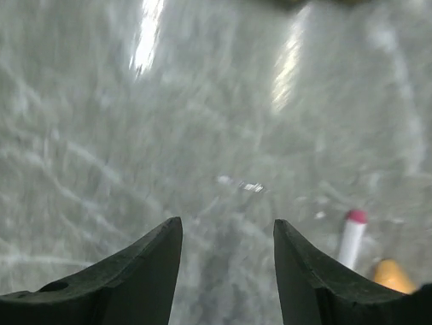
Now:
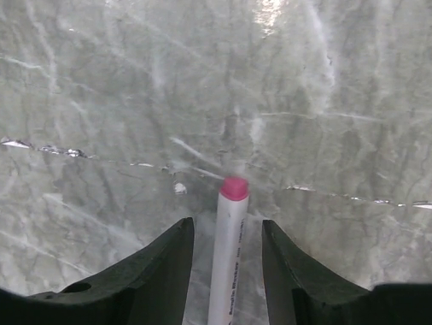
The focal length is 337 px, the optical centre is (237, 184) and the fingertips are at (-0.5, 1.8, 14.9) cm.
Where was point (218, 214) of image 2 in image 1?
[345, 234]
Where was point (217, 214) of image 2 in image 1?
[343, 234]
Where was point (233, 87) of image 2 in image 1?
[362, 154]
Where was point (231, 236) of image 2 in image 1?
[354, 250]
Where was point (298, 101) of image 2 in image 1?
[399, 165]
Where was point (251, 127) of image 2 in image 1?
[370, 178]
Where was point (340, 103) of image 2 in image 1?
[424, 168]
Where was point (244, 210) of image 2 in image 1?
[361, 233]
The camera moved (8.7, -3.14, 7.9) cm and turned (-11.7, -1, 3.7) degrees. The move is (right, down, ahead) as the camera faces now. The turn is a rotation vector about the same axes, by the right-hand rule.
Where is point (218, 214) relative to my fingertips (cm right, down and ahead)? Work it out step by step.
In image 1: (345, 234)
Lens distortion: small
Without the rotation = (345, 234) rotated by (11.7, 1, -3.7) degrees = (352, 158)
Disparity in x = 352 - 218 = 134 px
Pixels from centre = 352 - 237 = 115 px
Depth = (focal length * move right - pixels from centre * move ahead) / disparity = (337 * 8.7 - 115 * 7.9) / 134 = (2931.9 - 908.5) / 134 = 2023.4 / 134 = 15.1 cm
Right of the camera = (x - centre x) * depth / focal length = (218 - 237) * 15.1 / 337 = -0.9 cm
Down from the camera = (y - centre y) * depth / focal length = (214 - 184) * 15.1 / 337 = 1.3 cm
From the fingertips = (right, down, depth) - fingertips = (-0.9, 1.3, 15.1) - (-0.5, 1.8, 14.9) = (-0.4, -0.5, 0.2) cm
Would the fingertips close on that exact spot? maybe
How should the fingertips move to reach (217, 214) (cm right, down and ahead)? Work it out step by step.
In image 1: (343, 234)
Lens distortion: small
Without the rotation = (343, 234) rotated by (11.7, 1, -3.7) degrees = (350, 158)
Disparity in x = 350 - 217 = 133 px
Pixels from centre = 350 - 237 = 113 px
Depth = (focal length * move right - pixels from centre * move ahead) / disparity = (337 * 8.7 - 113 * 7.9) / 133 = (2931.9 - 892.7) / 133 = 2039.2 / 133 = 15.3 cm
Right of the camera = (x - centre x) * depth / focal length = (217 - 237) * 15.3 / 337 = -0.9 cm
Down from the camera = (y - centre y) * depth / focal length = (214 - 184) * 15.3 / 337 = 1.4 cm
From the fingertips = (right, down, depth) - fingertips = (-0.9, 1.4, 15.3) - (-0.5, 1.8, 14.9) = (-0.4, -0.4, 0.4) cm
Would the fingertips close on that exact spot? maybe
